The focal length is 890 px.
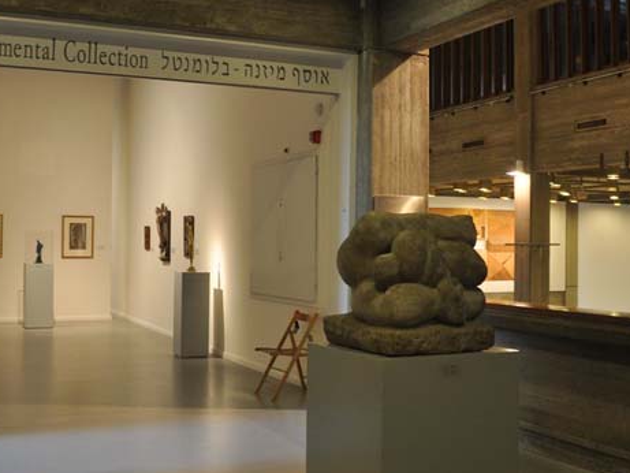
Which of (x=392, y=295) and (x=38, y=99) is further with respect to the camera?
(x=38, y=99)

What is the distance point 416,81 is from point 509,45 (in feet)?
21.0

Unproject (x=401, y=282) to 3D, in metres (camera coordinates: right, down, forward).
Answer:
(0.42, 0.22, 4.37)

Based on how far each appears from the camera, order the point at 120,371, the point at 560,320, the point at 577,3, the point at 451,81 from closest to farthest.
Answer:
the point at 560,320, the point at 120,371, the point at 577,3, the point at 451,81

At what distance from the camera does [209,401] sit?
828cm

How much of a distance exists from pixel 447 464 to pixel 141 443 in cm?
298

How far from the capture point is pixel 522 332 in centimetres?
611

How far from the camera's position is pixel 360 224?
456 cm

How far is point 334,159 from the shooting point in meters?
7.94

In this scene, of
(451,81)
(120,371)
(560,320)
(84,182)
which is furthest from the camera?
(84,182)

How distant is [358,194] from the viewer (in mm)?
7529

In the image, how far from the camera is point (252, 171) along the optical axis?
10729 mm

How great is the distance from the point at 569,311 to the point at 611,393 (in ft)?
1.84

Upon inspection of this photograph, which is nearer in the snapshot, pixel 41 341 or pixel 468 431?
pixel 468 431

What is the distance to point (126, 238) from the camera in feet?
59.6

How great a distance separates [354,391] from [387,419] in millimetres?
270

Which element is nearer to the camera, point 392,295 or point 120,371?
point 392,295

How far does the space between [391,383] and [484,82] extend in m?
10.4

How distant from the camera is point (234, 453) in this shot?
6.16m

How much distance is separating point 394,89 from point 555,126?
5.37m

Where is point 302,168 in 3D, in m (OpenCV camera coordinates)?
(-0.13, -0.70, 9.15)

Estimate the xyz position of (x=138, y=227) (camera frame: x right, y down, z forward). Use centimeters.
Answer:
(-334, -17, 1697)

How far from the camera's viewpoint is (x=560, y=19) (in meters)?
12.2
